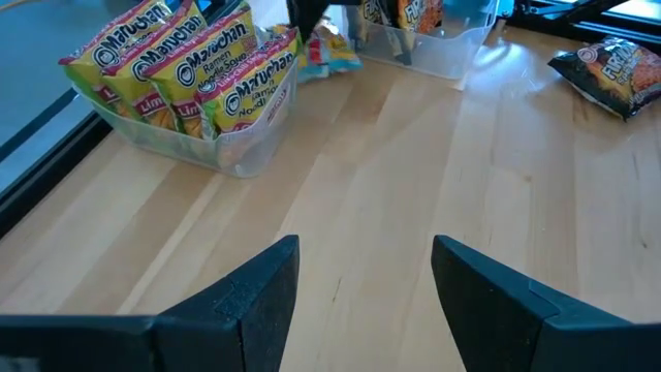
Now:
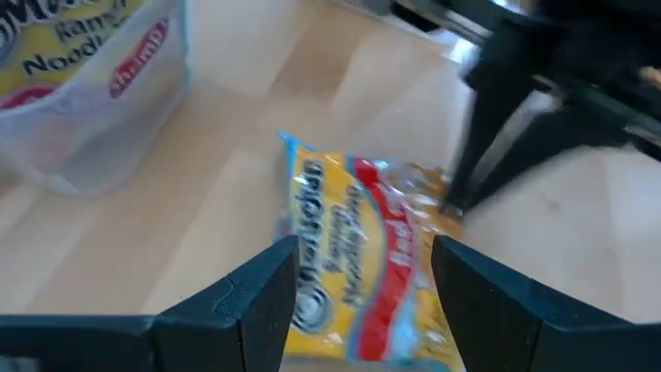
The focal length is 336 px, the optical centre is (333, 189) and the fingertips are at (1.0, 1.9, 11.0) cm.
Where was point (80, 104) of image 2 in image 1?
[254, 129]
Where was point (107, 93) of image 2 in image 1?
[264, 123]
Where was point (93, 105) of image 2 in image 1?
[260, 130]
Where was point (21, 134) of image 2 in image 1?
[229, 144]
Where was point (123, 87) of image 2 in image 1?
[269, 120]
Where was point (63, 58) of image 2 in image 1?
[251, 108]
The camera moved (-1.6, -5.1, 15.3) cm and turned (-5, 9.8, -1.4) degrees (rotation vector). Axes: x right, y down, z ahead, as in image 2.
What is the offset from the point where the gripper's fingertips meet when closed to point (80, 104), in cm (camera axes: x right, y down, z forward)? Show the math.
Same point in image 1: (254, 129)
Lens distortion: small
Corrected for the turn = (254, 129) rotated by (5, -9.8, 1.4) degrees = (190, 91)
Disparity in x = 190 - 80 = 110 px
Pixels from centre = 190 - 333 = -143 px
Depth = (focal length · move right - pixels from centre · move ahead) / disparity = (336 · (-1.6) - (-143) · 15.3) / 110 = (-537.6 - (-2187.9)) / 110 = 1650.3 / 110 = 15.0 cm
Right of the camera ≈ -11.5 cm
Down from the camera ≈ -3.8 cm
From the fingertips = (right, down, depth) - fingertips = (-11.5, -3.8, 15.0) - (1.0, 1.9, 11.0) = (-12.5, -5.7, 4.0) cm
Between the fingers? no
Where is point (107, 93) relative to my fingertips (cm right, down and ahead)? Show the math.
Same point in image 1: (264, 123)
Lens distortion: small
Corrected for the turn = (264, 123) rotated by (5, -9.8, 1.4) degrees = (201, 85)
Disparity in x = 201 - 107 = 94 px
Pixels from centre = 201 - 333 = -132 px
Depth = (focal length · move right - pixels from centre · move ahead) / disparity = (336 · (-1.6) - (-132) · 15.3) / 94 = (-537.6 - (-2019.6)) / 94 = 1482 / 94 = 15.8 cm
Right of the camera = (x - centre x) · depth / focal length = (107 - 333) · 15.8 / 336 = -10.6 cm
Down from the camera = (y - centre y) · depth / focal length = (93 - 189) · 15.8 / 336 = -4.5 cm
From the fingertips = (right, down, depth) - fingertips = (-10.6, -4.5, 15.8) - (1.0, 1.9, 11.0) = (-11.6, -6.4, 4.8) cm
Between the fingers? no
